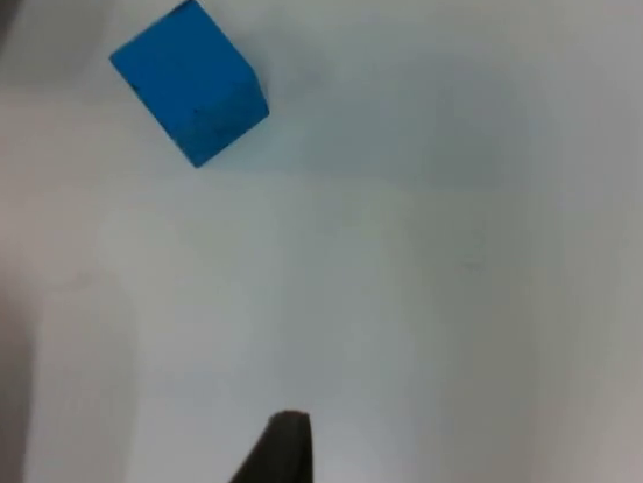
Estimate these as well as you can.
> Now find how far point (298, 303) is from point (8, 359). Give it in inches. Don't use digits.
six inches
> Now find how far point (41, 69) is from point (360, 215). Give it in inches. Don't use digits.
eight inches
> Now find how far point (132, 369) is from point (221, 434). Give it in inches. Don't use digits.
two inches
> Less than 10 inches between the lens and point (221, 434)?
no
> Tell me the distance from the viewpoint to point (298, 303). Give it in inches. Don't use digits.
fourteen inches
> how far away is point (8, 359) from the camera in this shot
Give it in inches. Don't use digits.
fourteen inches
> How far away from the viewer does point (360, 215) sit? Give it in inches. Don't use digits.
fourteen inches
